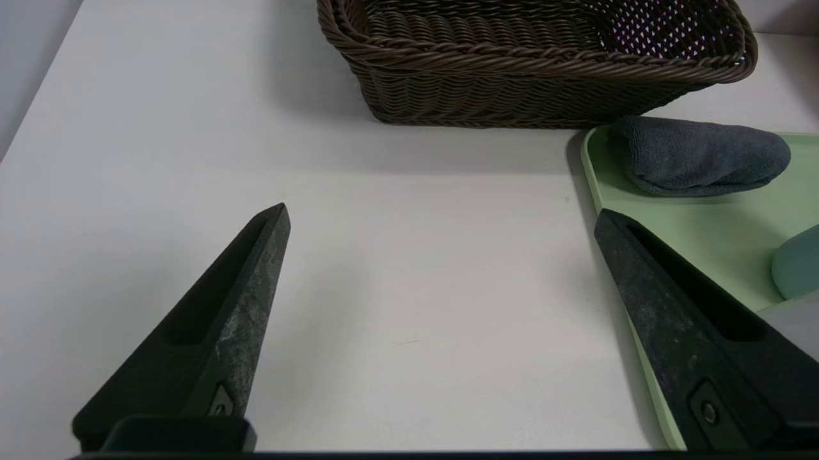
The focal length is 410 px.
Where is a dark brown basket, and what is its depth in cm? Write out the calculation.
Position in the image: (531, 84)
Opposite edges: (348, 64), (755, 64)
Size in the image = 755 - 348 = 407 px
Physical size ≈ 27.1 cm
Distance = focal length * physical size / size in the image = 410 * 27.1 / 407 = 27.3 cm
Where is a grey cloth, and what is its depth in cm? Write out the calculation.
Position in the image: (697, 155)
Opposite edges: (624, 153), (786, 169)
Size in the image = sqrt((786 - 624)^2 + (169 - 153)^2) = 163 px
Physical size ≈ 12.7 cm
Distance = focal length * physical size / size in the image = 410 * 12.7 / 163 = 31.9 cm
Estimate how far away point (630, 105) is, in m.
0.319
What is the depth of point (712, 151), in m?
0.299
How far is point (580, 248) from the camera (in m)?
0.305
